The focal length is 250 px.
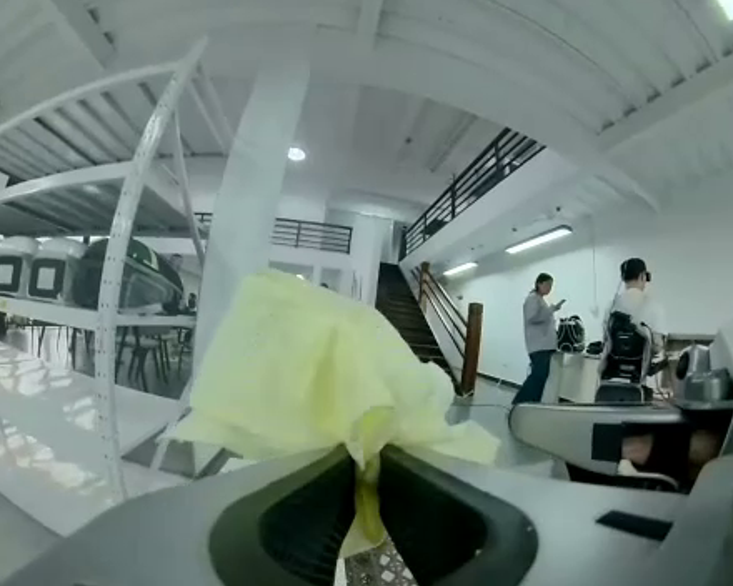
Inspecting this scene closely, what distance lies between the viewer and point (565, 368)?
2.56 metres

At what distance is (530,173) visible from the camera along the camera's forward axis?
253.3cm

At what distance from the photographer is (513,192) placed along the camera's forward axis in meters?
2.82

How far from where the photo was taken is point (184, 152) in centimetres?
108.2

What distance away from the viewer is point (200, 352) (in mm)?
890

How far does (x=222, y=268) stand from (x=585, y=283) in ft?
12.96

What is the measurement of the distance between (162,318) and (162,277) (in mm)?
149

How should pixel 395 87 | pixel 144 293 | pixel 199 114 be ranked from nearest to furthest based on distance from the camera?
pixel 144 293
pixel 199 114
pixel 395 87

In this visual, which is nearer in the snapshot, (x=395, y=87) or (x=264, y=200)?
(x=264, y=200)

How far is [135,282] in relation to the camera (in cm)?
63.0

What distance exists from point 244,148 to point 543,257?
13.310 feet

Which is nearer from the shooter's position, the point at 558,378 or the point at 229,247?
the point at 229,247

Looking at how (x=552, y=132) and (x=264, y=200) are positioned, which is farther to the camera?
(x=552, y=132)

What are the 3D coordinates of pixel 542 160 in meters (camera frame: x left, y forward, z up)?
(-1.934, 2.335, 1.512)

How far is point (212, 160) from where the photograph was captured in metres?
1.16

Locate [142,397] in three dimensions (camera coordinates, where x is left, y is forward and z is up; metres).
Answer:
(1.068, 0.885, -0.469)

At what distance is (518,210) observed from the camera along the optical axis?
9.747ft

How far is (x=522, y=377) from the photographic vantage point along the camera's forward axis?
3372mm

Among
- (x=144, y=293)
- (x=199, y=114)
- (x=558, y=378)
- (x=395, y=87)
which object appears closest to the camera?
(x=144, y=293)

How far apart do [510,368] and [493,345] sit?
0.52 metres

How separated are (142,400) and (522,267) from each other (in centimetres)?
472.3

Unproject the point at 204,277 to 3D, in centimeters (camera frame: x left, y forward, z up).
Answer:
(66.3, 92.6, 7.6)

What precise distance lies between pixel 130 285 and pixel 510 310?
14.715 feet
